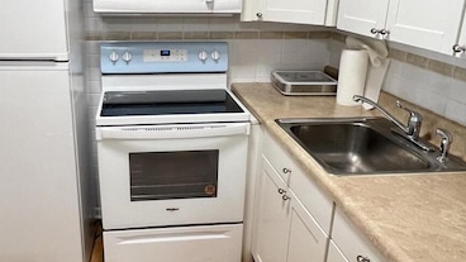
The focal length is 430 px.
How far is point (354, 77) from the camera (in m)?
2.125
